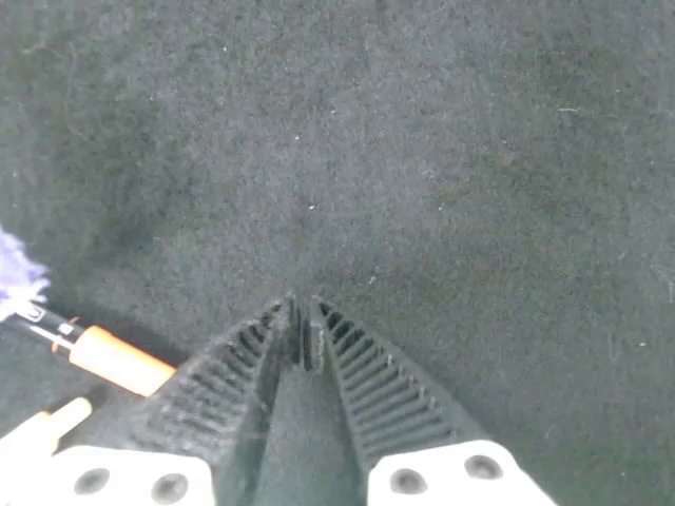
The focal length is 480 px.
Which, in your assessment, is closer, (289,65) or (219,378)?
(219,378)

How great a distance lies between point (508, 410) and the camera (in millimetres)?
141

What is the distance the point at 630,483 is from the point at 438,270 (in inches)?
3.39

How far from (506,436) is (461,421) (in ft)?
0.22

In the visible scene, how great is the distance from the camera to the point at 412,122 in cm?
14.4

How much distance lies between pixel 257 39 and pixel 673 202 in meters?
0.14

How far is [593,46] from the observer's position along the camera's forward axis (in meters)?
0.15

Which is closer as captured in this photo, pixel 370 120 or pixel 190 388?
pixel 190 388

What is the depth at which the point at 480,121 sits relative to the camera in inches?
5.72

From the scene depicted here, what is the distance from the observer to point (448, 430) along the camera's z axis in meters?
0.08

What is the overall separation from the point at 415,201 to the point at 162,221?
7.3 centimetres

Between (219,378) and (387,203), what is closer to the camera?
(219,378)

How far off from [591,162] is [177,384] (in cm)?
13.3

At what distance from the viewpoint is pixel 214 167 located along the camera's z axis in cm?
13.8

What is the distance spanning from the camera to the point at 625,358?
145 mm

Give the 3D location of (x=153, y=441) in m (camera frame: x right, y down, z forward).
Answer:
(-0.029, 0.032, 0.079)

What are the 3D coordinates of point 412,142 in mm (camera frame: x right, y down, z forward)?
(24, -31, 143)

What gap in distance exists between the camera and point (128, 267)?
134 mm

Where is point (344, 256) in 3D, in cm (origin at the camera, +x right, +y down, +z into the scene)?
(0.4, 0.3, 13.9)

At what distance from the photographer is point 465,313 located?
141mm

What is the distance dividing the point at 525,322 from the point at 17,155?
6.03 inches
